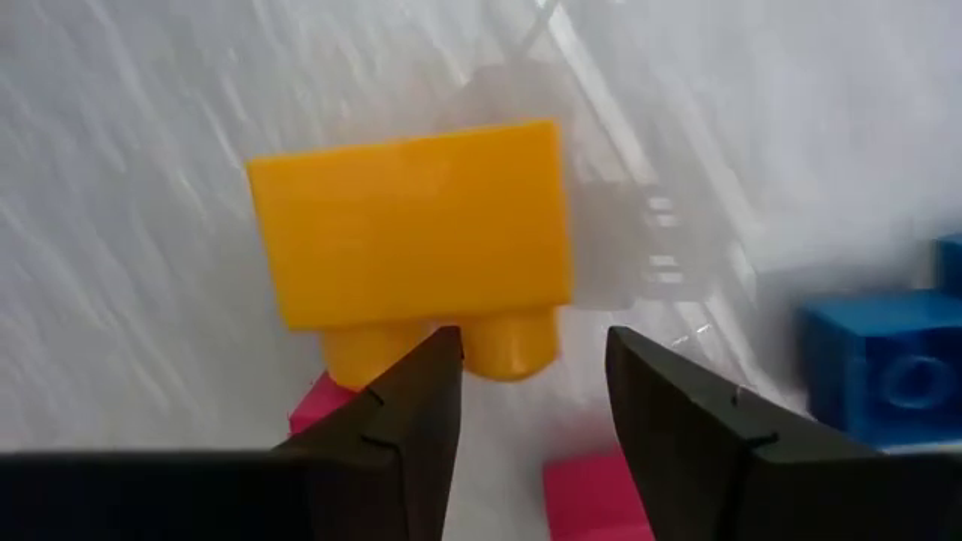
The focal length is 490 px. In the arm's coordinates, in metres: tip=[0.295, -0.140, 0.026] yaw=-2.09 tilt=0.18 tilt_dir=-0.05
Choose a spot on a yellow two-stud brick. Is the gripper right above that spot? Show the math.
Yellow two-stud brick: pixel (414, 226)
Going straight down, the gripper lands at: (526, 349)
Offset right in the picture ~ -0.023 m
Offset up in the picture ~ 0.028 m
Picture right, in the arm's axes = (cos(yaw), sin(yaw)) = (cos(-2.09), sin(-2.09)) = (-0.496, -0.868)
Picture up, in the arm's axes = (-sin(yaw), cos(yaw)) = (0.868, -0.496)
Move = offset right * picture right + offset up * picture up = -0.023 * (-0.496, -0.868) + 0.028 * (0.868, -0.496) = (0.036, 0.006) m
New position = tip + move = (0.295, -0.140) + (0.036, 0.006) = (0.331, -0.134) m
Distance to move = sqrt(0.036**2 + 0.006**2) = 0.036 m
Lined up (within 0.02 m)? 0.036 >= 0.02, so no
